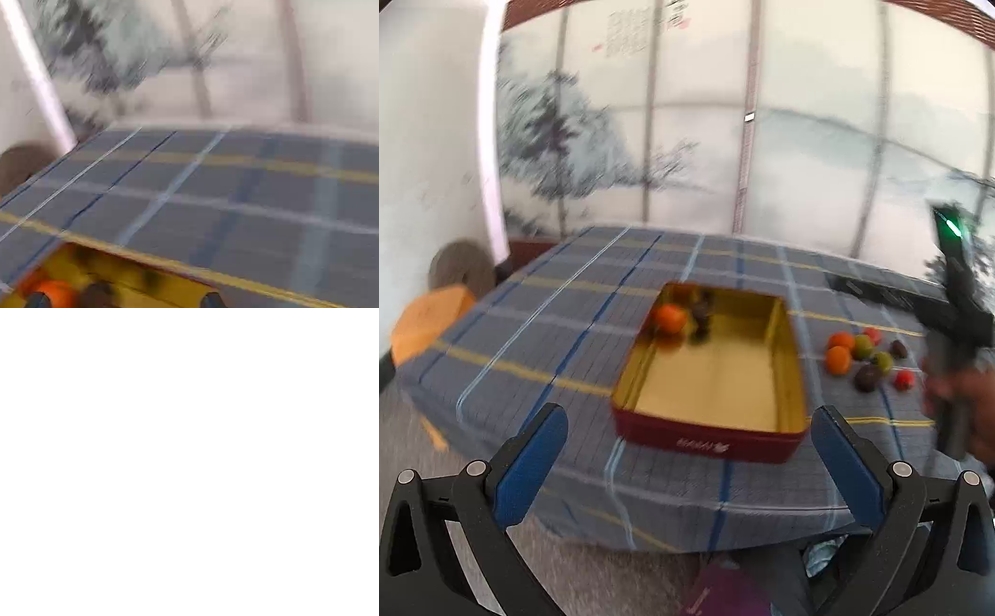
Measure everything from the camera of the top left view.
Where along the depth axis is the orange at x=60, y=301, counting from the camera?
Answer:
approximately 22.7 cm
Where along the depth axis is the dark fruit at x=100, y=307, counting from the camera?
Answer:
approximately 22.8 cm
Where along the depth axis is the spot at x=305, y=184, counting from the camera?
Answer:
approximately 37.3 cm
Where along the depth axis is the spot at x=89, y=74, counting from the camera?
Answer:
approximately 146.6 cm
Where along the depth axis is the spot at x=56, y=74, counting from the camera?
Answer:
approximately 157.6 cm
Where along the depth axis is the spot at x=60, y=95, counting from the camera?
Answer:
approximately 165.3 cm
